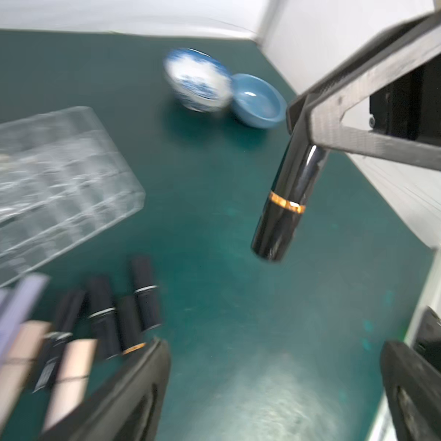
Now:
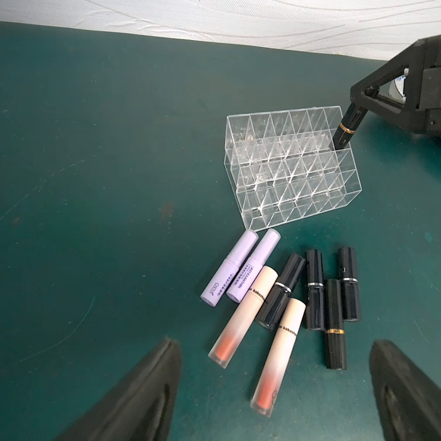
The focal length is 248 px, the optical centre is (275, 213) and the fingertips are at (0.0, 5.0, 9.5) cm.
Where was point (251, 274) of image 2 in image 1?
[1, 342]
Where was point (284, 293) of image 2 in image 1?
[56, 342]
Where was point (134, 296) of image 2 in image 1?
out of view
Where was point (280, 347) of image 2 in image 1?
[58, 406]
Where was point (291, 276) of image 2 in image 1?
[63, 318]
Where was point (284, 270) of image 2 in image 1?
[55, 316]
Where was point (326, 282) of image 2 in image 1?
[118, 302]
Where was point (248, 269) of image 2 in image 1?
out of view
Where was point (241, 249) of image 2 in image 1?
out of view
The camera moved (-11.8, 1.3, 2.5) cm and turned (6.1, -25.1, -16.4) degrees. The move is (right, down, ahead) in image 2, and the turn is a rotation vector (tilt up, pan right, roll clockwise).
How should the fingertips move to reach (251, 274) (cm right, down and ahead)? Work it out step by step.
Match in image 1: (1, 342)
Lens distortion: small
Corrected for the turn = (1, 342) rotated by (-6.1, 25.1, 16.4) degrees = (146, 283)
Parallax in x = 146 - 251 = -105 px
Pixels from centre = 146 - 275 = -129 px
Depth = (focal length * move right - pixels from centre * move ahead) / parallax = (248 * (-11.8) - (-129) * 2.5) / (-105) = (-2926.4 - (-322.5)) / (-105) = -2603.9 / (-105) = 24.8 cm
Right of the camera: about -2.4 cm
Down from the camera: about 5.7 cm
Offset = (right, down, depth) - fingertips = (-2.4, 5.7, 24.8) - (0.0, 5.0, 9.5) = (-2.4, 0.7, 15.3) cm
Between the fingers? no
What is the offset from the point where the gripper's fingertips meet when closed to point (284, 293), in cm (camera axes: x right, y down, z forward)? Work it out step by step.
Match in image 1: (56, 342)
Lens distortion: small
Corrected for the turn = (56, 342) rotated by (-6.1, 25.1, 16.4) degrees = (174, 299)
Parallax in x = 174 - 284 = -110 px
Pixels from centre = 174 - 275 = -101 px
Depth = (focal length * move right - pixels from centre * move ahead) / parallax = (248 * (-11.8) - (-101) * 2.5) / (-110) = (-2926.4 - (-252.5)) / (-110) = -2673.9 / (-110) = 24.3 cm
Right of the camera: about 0.9 cm
Down from the camera: about 7.3 cm
Offset = (right, down, depth) - fingertips = (0.9, 7.3, 24.3) - (0.0, 5.0, 9.5) = (0.9, 2.3, 14.8) cm
Between the fingers? no
